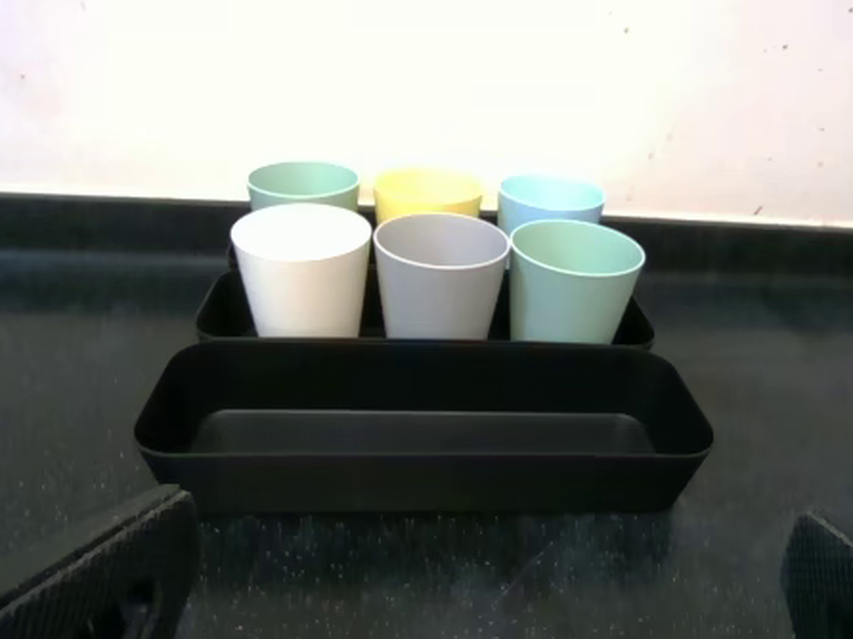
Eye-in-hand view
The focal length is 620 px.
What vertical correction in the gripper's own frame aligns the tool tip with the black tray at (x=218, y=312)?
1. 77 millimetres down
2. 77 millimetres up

1. 77 millimetres down

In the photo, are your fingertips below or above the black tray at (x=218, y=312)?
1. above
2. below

2. below

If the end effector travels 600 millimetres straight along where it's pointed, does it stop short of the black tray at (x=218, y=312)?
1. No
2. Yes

1. No

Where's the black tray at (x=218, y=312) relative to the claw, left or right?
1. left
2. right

1. left

